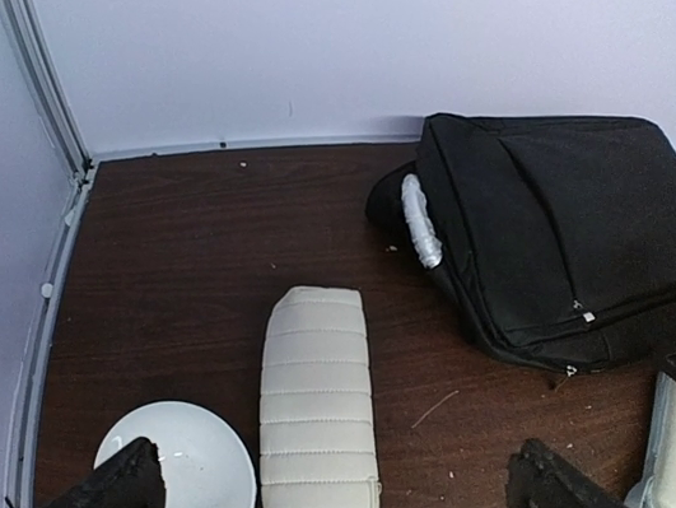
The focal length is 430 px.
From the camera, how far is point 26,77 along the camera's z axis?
0.387m

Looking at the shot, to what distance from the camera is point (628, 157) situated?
0.443 metres

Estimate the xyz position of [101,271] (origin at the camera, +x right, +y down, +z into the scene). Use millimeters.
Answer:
(-255, 20, 414)

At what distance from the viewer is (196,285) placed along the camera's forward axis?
413 millimetres

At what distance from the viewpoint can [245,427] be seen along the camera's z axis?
13.14 inches

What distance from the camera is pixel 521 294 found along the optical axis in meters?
0.356

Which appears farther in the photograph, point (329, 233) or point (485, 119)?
point (485, 119)

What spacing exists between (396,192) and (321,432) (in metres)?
0.238

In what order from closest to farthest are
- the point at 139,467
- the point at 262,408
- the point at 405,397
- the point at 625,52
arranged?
the point at 139,467 < the point at 262,408 < the point at 405,397 < the point at 625,52

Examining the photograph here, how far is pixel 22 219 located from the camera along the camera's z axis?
39.3 centimetres

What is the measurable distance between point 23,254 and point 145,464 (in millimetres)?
434

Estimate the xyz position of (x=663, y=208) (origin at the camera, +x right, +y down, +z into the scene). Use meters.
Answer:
(0.380, -0.052, 0.399)

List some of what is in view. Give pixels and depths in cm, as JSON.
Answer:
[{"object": "white bowl", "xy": [181, 476], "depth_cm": 27.2}, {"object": "ribbed beige pouch", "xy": [315, 419], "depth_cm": 29.7}]

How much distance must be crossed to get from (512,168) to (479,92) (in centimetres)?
16.2

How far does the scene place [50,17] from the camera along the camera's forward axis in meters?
0.366

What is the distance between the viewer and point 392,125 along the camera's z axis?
57.7 cm

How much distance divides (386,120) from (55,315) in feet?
1.571

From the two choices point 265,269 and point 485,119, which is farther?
point 485,119
